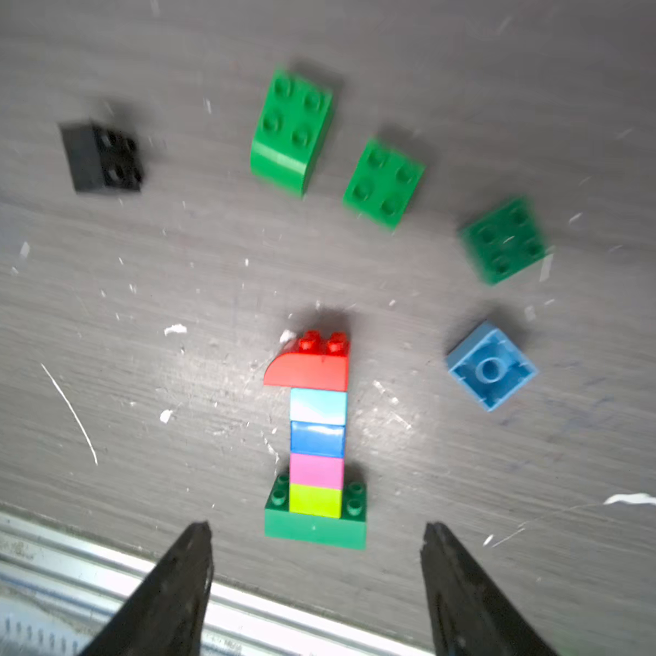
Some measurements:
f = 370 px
1. The spot occupied by the green square brick near (x=384, y=181) is where the light blue brick near (x=486, y=363) needs to end up; what move in the camera's left/right, up/down and forward/back directions gets it there?
left 60 millimeters, up 87 millimeters, back 19 millimeters
2. Is a finger opening of 15 millimeters wide enough for the green square brick near (x=384, y=181)? Return a boolean.
false
